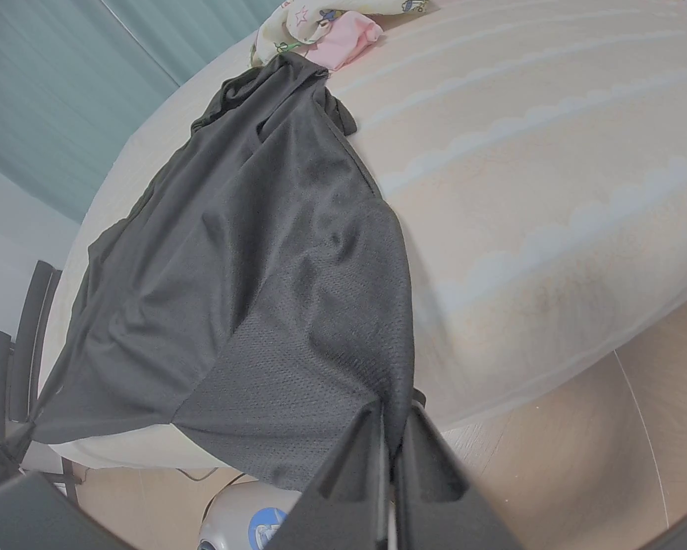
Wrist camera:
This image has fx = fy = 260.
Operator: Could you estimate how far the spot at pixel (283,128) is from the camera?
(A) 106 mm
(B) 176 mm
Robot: B
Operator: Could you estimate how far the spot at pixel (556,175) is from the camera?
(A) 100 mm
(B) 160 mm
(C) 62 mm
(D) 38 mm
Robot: A
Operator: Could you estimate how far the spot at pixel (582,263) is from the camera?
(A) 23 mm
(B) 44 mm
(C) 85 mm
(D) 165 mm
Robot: C
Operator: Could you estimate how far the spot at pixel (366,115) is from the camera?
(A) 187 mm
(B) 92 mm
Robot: A
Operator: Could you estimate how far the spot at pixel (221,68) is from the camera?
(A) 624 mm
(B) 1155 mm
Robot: A
